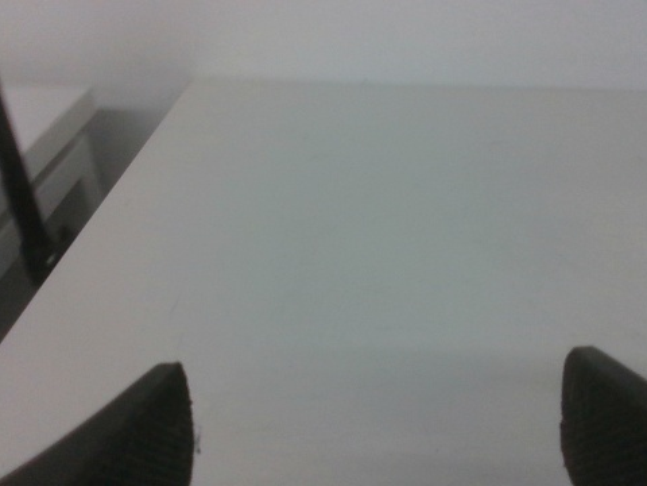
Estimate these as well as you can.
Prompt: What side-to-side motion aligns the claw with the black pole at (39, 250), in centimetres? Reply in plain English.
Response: Taken left-right from the claw, the black pole at (39, 250) is located 23.6 centimeters to the left.

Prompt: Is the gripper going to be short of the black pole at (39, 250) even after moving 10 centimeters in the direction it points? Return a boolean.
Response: True

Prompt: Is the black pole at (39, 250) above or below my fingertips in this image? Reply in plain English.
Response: The black pole at (39, 250) appears above the fingertips in the image.

